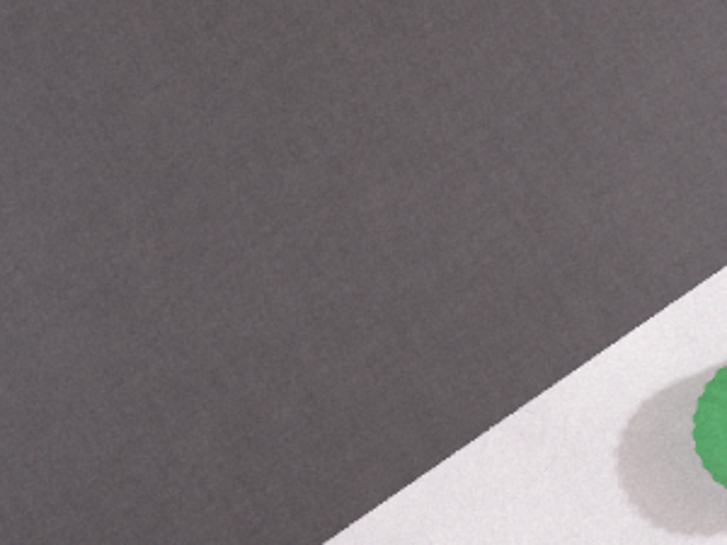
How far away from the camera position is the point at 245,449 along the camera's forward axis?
0.807ft

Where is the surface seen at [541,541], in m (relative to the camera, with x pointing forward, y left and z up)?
(0.251, -0.061, -0.095)

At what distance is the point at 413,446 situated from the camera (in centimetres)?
25.0

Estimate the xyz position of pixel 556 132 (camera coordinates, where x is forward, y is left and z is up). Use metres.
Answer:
(0.255, -0.060, 0.043)

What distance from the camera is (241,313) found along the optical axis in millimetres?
247

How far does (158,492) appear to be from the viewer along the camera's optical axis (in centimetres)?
24.4

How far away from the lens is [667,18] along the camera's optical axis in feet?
0.846

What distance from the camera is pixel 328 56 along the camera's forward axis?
0.251 m

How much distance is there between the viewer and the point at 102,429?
0.797 ft

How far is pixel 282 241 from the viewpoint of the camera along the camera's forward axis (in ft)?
0.816

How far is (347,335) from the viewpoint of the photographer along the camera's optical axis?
0.249 meters
